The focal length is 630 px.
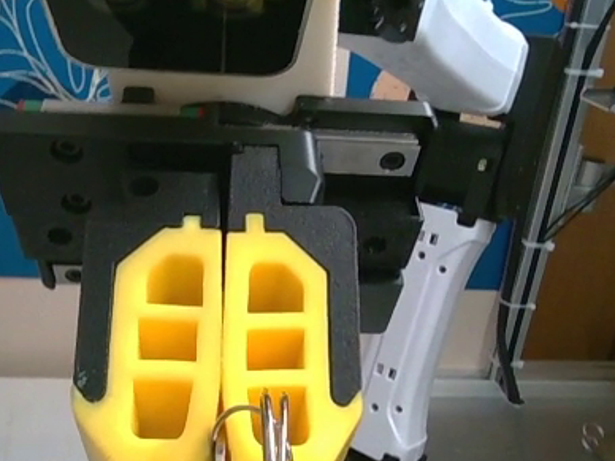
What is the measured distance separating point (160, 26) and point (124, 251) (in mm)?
42

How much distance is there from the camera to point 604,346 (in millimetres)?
1130

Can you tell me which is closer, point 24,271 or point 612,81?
point 24,271

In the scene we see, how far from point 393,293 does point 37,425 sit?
638mm

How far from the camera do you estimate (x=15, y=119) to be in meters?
0.128

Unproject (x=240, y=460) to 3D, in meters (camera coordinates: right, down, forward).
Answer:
(-0.011, 0.039, 0.103)

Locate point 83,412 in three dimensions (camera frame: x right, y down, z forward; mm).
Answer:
(-39, 32, 105)

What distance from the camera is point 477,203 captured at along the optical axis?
43.7 centimetres

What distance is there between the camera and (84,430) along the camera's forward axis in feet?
0.341

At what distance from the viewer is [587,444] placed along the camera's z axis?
0.742m

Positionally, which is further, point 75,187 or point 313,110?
point 313,110

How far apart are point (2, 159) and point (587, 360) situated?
0.952 m

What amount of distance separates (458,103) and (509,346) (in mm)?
530

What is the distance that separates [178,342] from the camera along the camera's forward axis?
117mm

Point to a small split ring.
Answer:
(270, 433)

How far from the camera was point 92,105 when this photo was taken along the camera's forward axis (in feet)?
0.463

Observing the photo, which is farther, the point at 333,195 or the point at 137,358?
the point at 333,195

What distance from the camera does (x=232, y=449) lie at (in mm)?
105
